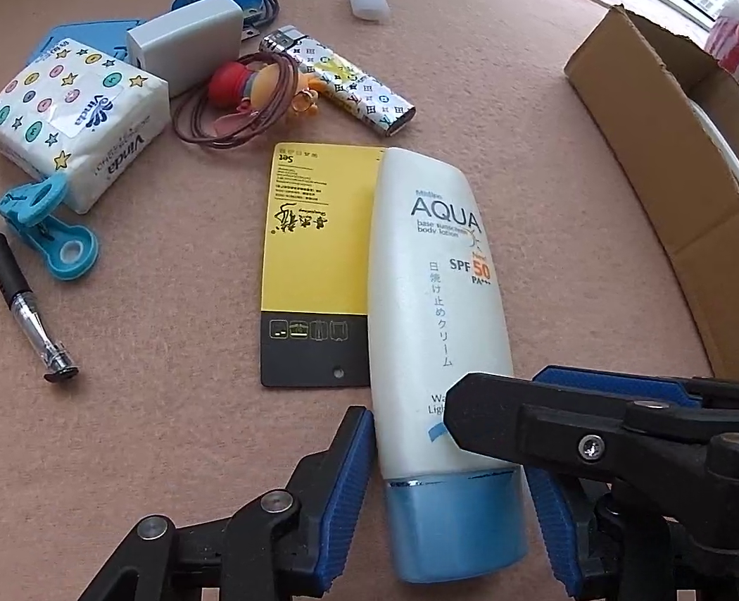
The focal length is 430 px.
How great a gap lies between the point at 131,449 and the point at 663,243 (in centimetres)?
26.2

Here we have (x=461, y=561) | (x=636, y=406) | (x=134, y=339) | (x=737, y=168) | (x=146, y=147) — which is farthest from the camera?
(x=737, y=168)

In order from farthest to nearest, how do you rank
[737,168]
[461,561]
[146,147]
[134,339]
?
[737,168]
[146,147]
[134,339]
[461,561]

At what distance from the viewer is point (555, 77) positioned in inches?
9.44

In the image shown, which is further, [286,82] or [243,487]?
[286,82]

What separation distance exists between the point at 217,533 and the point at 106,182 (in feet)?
0.401

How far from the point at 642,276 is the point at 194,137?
216mm

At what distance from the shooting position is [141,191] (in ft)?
0.467

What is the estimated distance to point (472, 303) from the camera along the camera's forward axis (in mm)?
127

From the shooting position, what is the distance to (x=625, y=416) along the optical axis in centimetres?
6.7

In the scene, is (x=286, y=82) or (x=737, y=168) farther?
(x=737, y=168)

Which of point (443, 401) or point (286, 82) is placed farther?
point (286, 82)

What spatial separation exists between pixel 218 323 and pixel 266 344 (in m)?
0.017

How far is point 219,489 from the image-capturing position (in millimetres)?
114

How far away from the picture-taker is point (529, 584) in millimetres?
120

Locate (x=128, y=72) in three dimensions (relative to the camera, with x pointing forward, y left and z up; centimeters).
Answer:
(12.8, 9.4, 8.3)

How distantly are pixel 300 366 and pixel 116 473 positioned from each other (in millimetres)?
69

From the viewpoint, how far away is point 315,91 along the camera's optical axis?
166mm

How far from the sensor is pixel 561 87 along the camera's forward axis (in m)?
0.237

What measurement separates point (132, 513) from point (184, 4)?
0.700ft

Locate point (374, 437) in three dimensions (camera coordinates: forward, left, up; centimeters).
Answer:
(11.9, -0.1, -3.9)

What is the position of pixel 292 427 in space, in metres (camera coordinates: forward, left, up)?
(0.126, 0.024, -0.038)

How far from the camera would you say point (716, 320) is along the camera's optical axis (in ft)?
0.559
